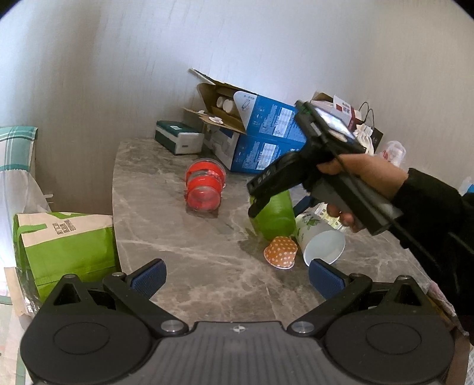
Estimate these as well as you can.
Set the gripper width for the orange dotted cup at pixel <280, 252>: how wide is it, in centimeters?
Around 4.5cm, I'd say.

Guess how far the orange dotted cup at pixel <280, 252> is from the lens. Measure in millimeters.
About 297mm from the camera.

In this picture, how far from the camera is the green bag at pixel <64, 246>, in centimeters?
About 28.8cm.

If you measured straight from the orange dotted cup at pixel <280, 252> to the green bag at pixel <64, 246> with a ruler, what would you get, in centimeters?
The distance is about 35.5cm.

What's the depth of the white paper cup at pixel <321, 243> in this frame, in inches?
About 11.8in.

